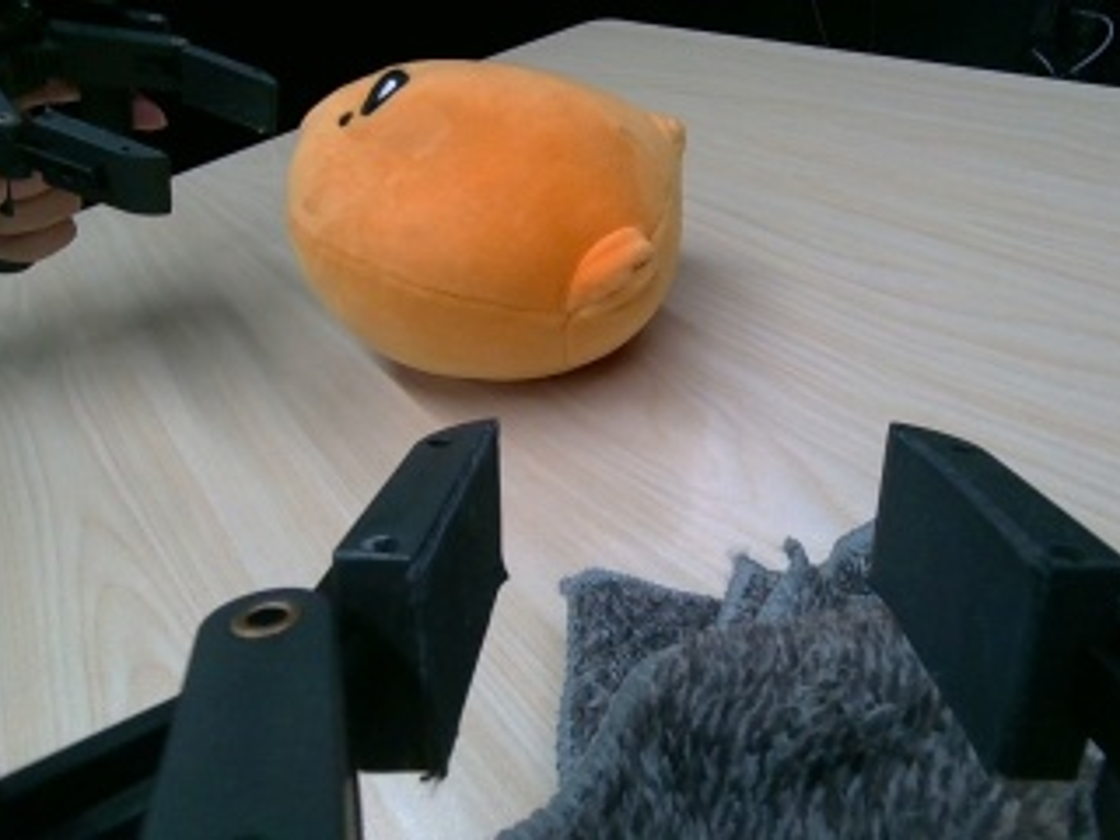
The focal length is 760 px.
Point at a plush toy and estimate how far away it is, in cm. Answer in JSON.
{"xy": [484, 183], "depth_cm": 23.2}
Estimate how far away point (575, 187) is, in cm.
23.6
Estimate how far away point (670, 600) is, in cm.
19.2
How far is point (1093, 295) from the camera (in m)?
0.28
